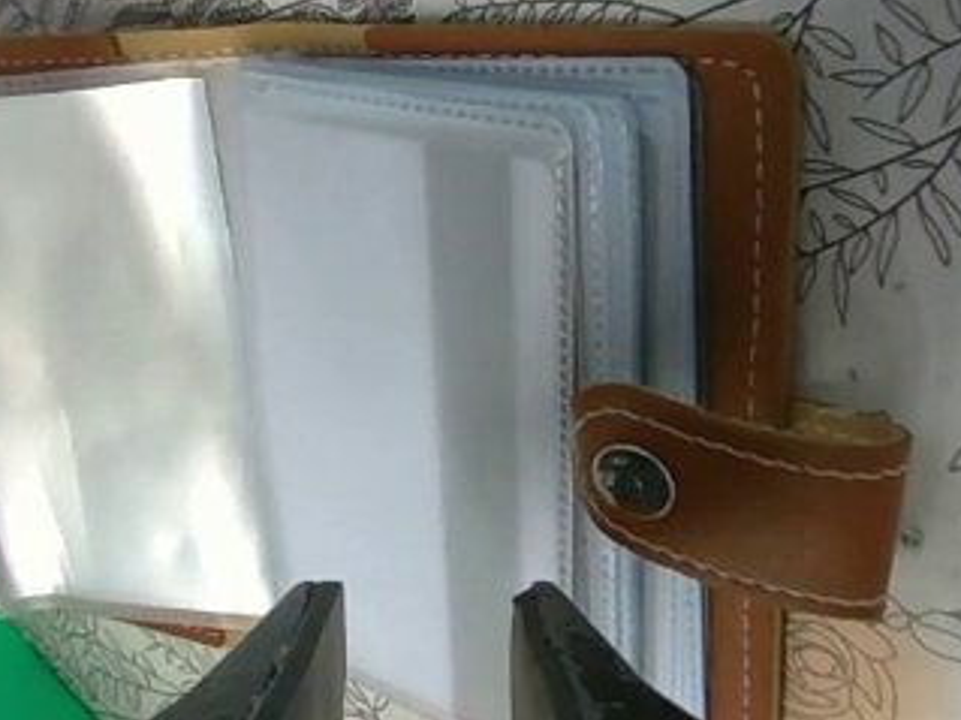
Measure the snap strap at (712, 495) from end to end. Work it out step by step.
Real span ≈ 3.4 cm
Endpoints: (578, 477), (898, 521)
Apparent span = √((898 − 578)² + (521 − 477)²) = 323 px
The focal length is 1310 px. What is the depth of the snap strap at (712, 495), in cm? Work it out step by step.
Distance from the camera = focal length × real span / apparent span = 1310 × 3.4 / 323 = 13.8 cm
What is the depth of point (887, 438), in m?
0.138
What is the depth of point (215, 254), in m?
0.190
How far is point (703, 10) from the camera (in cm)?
14.0
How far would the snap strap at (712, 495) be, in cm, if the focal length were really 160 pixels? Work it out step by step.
Distance from the camera = focal length × real span / apparent span = 160 × 3.4 / 323 = 1.7 cm
